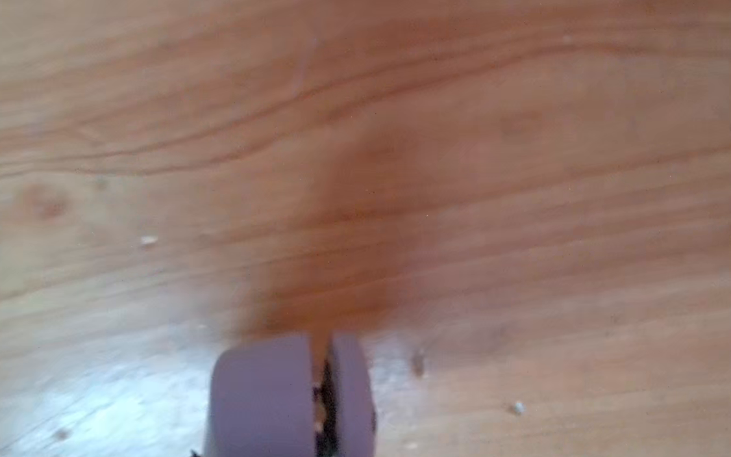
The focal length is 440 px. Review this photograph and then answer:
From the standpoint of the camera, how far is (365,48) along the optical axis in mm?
96

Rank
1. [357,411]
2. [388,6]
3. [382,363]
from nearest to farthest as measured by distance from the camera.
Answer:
[357,411] → [388,6] → [382,363]

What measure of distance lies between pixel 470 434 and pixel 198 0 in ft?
0.395

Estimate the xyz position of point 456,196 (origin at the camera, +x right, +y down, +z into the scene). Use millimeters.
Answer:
(19, -7, 107)

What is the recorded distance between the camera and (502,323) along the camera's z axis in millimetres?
117

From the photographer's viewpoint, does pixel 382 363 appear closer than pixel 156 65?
No

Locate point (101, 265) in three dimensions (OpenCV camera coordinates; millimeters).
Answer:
(-65, 9, 97)

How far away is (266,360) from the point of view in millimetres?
75

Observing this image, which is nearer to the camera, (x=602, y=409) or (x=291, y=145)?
(x=291, y=145)

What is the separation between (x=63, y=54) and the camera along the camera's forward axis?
0.278 ft

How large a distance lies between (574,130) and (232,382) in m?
0.089

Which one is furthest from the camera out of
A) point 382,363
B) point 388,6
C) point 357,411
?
point 382,363

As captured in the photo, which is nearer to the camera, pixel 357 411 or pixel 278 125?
pixel 357 411

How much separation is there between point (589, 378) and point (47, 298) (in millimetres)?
139

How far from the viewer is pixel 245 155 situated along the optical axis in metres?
0.097

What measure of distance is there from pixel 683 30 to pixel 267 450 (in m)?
0.114

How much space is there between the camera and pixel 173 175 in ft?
0.311

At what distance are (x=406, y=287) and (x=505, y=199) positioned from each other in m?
0.029

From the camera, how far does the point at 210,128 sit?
0.094m

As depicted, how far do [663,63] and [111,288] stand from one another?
0.437ft

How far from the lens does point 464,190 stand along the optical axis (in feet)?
0.352

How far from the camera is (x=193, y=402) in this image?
0.110 metres

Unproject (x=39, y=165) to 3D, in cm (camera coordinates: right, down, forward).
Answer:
(-7.6, -1.4, 8.9)
